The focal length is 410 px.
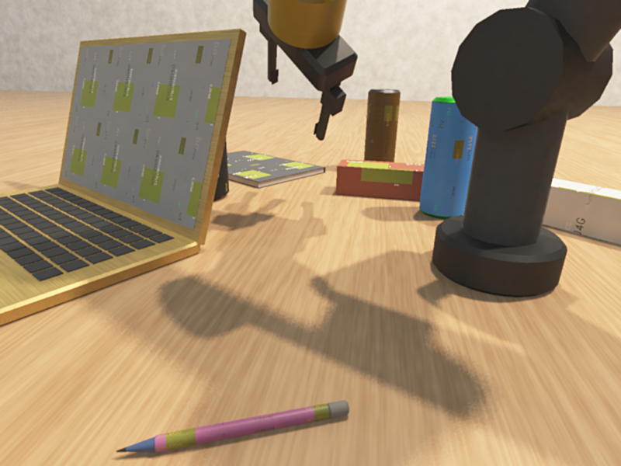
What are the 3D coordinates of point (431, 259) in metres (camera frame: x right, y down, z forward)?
(0.108, 0.024, 0.360)

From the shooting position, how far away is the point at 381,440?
0.186 m

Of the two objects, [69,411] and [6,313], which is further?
[6,313]

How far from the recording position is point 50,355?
9.35 inches

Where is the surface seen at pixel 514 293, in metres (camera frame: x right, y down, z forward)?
(0.152, 0.046, 0.304)

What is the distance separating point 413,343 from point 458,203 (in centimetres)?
25.9

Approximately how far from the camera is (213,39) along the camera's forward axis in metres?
0.367

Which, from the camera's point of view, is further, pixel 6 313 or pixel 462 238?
pixel 462 238

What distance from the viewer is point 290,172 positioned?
0.646m

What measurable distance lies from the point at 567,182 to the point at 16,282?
0.537 meters

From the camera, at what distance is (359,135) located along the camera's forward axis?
1.121 metres

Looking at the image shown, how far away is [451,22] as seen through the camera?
253.1cm

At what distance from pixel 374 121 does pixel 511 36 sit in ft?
1.339

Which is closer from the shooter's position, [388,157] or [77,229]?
[77,229]

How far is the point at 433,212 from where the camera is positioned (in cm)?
47.4

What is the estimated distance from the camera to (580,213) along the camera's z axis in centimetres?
43.1

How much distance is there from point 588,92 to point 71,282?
15.34 inches
